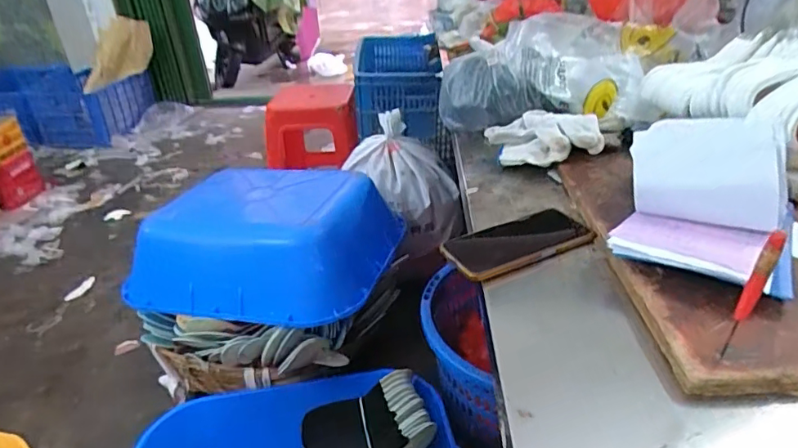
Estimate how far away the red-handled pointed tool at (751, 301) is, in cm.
37.0
